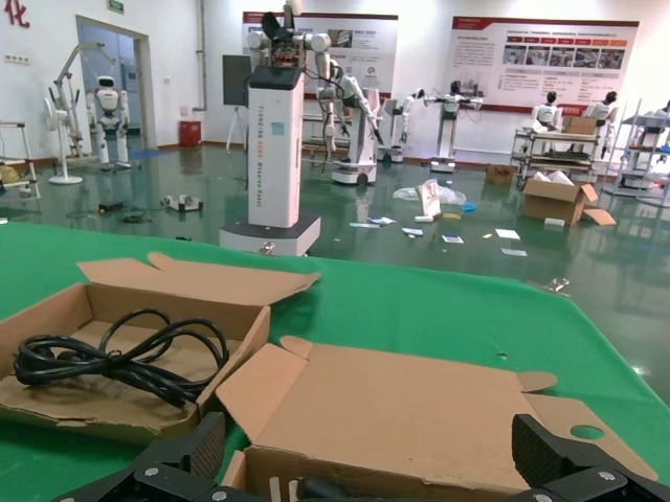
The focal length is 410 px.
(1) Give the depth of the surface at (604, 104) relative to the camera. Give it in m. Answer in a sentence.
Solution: The z-distance from the camera to the surface at (604, 104) is 5.66m.
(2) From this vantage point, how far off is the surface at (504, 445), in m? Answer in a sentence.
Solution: The photo places the surface at (504, 445) at a depth of 0.34m.
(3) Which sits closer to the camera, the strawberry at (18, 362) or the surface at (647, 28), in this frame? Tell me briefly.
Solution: This photo doesn't show any strawberry.
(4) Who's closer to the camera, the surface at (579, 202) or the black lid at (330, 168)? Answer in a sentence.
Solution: I don't see the black lid anywhere in the frame.
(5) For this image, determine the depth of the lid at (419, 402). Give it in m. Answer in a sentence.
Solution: Relative to the camera, the lid at (419, 402) sits at a depth of 0.39m.
